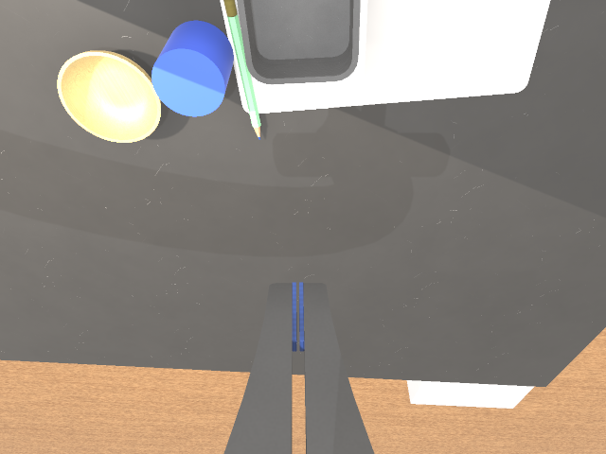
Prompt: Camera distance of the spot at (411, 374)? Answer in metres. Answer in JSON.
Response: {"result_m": 0.769}

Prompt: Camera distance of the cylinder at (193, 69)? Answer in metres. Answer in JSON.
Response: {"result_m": 0.331}

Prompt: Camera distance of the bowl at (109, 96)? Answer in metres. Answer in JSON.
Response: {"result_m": 0.404}

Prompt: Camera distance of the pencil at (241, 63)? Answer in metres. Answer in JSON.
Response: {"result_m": 0.376}

